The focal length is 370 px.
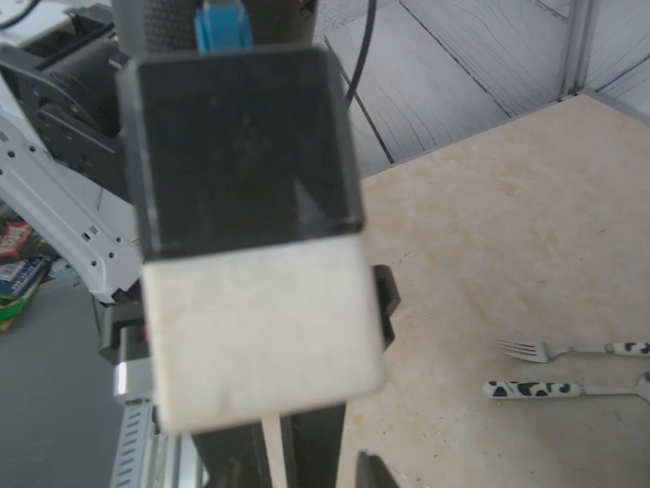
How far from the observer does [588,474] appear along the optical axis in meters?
0.309

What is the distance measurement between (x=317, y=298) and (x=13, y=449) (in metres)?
0.661

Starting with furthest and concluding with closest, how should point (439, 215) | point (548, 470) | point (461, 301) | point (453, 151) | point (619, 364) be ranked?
point (453, 151) → point (439, 215) → point (461, 301) → point (619, 364) → point (548, 470)

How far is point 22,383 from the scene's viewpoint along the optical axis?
0.552 m

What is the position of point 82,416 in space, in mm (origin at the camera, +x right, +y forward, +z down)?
(-336, 480, 222)

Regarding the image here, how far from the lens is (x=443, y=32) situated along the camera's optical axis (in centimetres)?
62.6

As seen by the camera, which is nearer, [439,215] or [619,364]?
[619,364]

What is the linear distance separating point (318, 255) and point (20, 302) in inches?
33.09

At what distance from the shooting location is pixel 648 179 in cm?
49.7

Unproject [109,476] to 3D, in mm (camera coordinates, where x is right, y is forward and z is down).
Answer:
(-257, 414, 257)

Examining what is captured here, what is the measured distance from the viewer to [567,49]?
654 millimetres

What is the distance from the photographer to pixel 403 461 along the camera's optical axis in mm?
349

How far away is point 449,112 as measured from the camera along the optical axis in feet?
2.259

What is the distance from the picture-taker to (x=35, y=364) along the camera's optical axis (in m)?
0.571

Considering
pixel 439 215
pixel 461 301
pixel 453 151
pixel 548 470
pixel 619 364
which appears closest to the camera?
pixel 548 470

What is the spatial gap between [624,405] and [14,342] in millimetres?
871

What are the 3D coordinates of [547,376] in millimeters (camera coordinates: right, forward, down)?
(213, 366, 119)

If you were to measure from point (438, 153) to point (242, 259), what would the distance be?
2.179ft

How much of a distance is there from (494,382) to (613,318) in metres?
0.139

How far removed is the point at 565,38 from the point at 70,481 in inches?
37.50

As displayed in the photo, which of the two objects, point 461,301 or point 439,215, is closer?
point 461,301

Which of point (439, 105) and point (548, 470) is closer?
point (548, 470)

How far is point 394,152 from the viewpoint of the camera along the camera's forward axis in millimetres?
721
